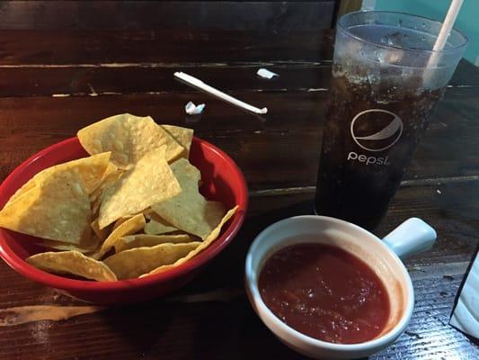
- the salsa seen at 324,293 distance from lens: 48 centimeters
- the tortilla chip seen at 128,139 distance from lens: 57 centimeters
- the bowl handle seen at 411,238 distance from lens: 52 centimeters
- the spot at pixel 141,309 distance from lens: 49 centimeters
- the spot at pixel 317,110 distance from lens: 74 centimeters
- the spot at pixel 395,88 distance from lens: 50 centimeters
